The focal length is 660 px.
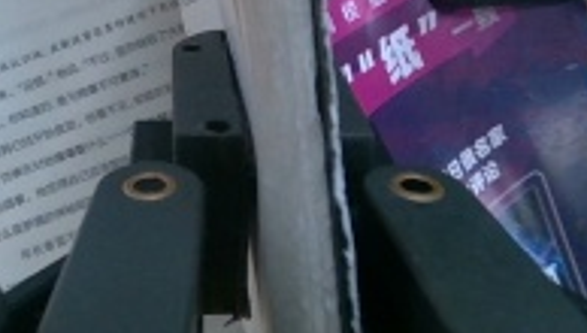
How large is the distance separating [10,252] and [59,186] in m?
0.020

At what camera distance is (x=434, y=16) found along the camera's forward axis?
0.542ft

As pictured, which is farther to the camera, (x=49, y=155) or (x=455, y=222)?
(x=49, y=155)

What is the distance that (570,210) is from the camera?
0.157 meters

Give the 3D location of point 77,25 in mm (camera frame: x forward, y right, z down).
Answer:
(152, -53, -34)

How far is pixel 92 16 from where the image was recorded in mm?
153

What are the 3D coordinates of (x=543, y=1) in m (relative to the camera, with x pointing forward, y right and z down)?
(0.165, 0.060, -0.040)

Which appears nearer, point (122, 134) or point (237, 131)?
point (237, 131)

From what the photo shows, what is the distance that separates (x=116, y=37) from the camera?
15.4 cm

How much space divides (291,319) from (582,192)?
107 millimetres

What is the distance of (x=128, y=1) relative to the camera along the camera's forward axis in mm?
153

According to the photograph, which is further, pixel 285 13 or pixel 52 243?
pixel 52 243

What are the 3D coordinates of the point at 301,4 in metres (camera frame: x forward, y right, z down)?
(0.073, 0.001, -0.018)

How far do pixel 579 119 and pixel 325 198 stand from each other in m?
0.109

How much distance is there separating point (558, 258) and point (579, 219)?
1.0 centimetres

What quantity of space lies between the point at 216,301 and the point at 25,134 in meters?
0.089

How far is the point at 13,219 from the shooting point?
155mm

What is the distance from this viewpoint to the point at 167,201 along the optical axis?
0.233ft

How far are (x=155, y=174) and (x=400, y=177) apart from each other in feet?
0.093

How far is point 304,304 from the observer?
0.072m

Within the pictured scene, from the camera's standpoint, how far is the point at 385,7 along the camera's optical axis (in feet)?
0.536
